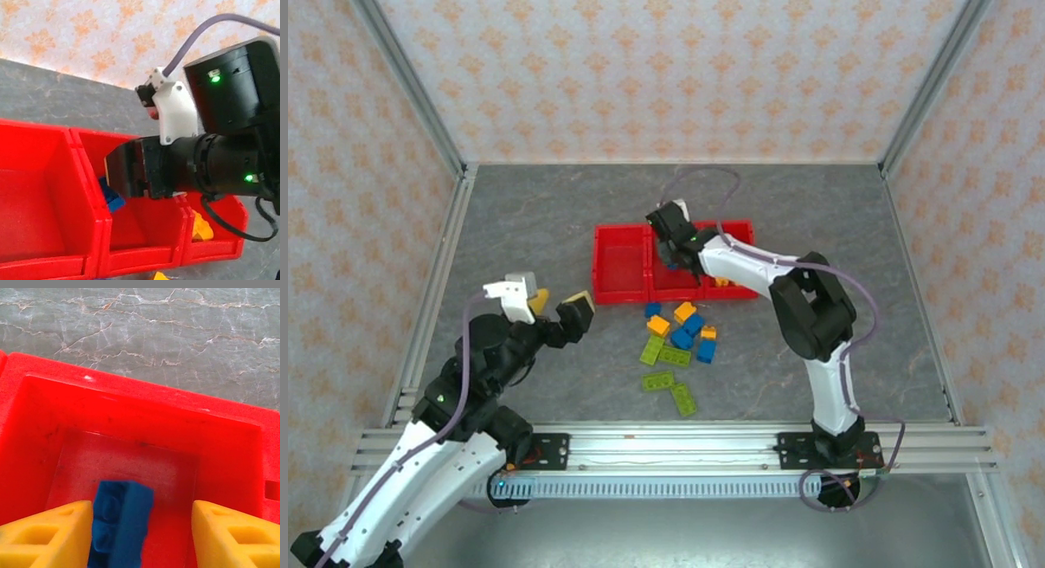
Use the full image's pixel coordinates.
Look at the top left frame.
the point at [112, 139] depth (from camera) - 45 centimetres.
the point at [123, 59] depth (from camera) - 75 centimetres.
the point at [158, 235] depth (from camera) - 43 centimetres.
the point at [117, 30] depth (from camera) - 69 centimetres.
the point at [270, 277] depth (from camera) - 53 centimetres.
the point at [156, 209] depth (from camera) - 44 centimetres.
